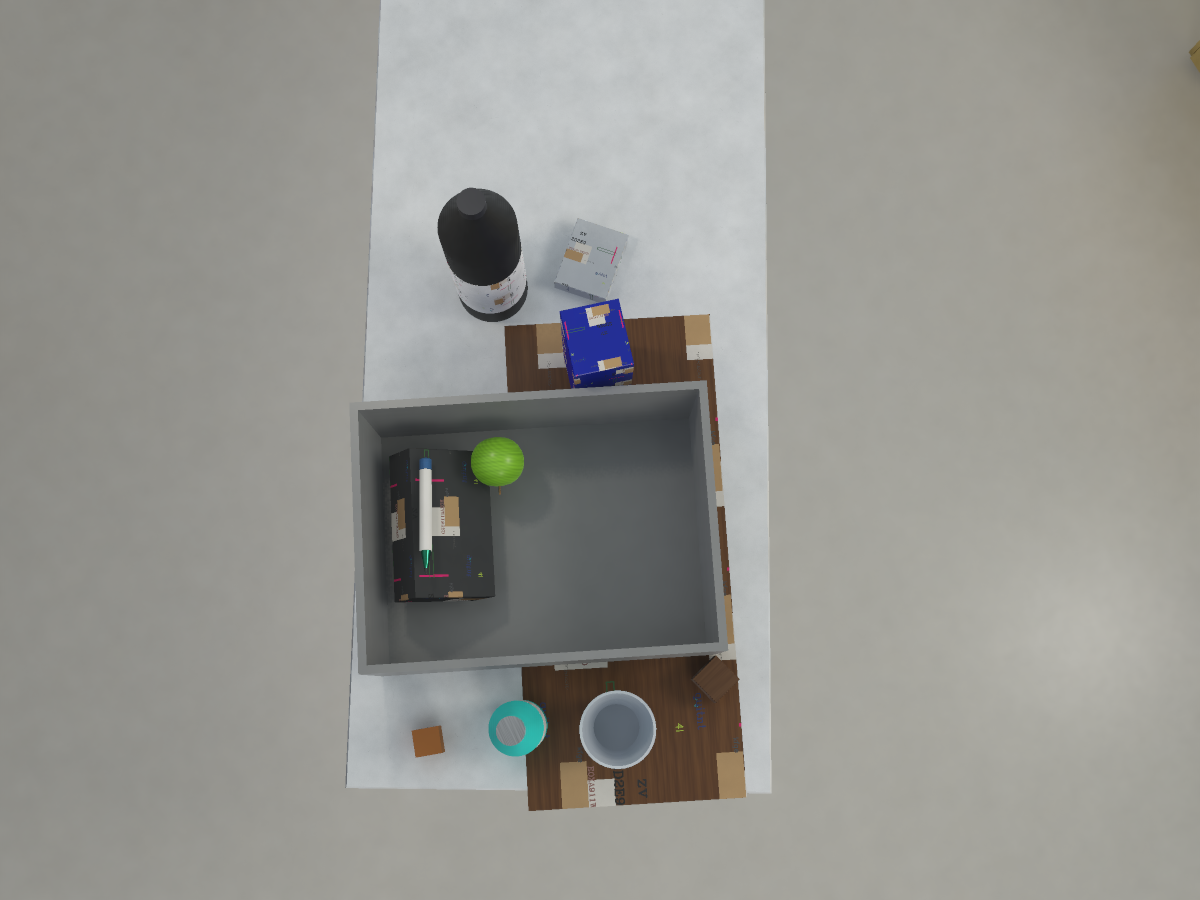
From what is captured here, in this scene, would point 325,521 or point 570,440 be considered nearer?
point 570,440

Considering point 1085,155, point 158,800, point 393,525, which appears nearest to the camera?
point 393,525

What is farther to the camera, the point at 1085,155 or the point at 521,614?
the point at 1085,155

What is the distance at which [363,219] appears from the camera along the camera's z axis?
2.61 m

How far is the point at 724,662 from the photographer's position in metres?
1.64

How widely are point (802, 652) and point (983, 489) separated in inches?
17.87

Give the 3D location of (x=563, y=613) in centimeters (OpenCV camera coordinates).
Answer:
(-4.4, 19.7, 164.8)

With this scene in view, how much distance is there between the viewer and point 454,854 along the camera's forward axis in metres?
2.40

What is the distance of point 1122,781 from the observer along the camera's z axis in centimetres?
242.9

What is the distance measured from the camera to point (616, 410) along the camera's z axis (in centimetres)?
161.4

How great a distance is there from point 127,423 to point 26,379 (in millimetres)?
211

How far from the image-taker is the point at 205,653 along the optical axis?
2.46 m

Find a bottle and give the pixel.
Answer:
(484,253)

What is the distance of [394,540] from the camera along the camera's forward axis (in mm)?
1600

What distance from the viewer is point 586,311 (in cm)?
150.7

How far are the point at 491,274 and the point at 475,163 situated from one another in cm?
28.6

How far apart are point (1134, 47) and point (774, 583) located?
4.192ft

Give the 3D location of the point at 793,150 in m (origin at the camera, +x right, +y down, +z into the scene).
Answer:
(0.374, -0.578, 2.634)
